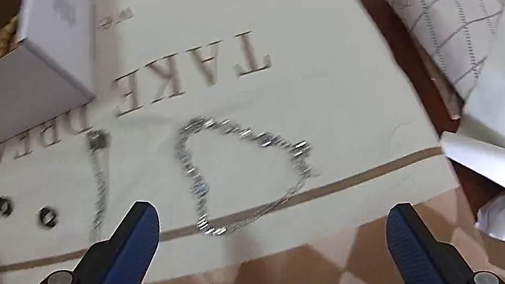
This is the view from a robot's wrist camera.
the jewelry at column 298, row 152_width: 6 cm
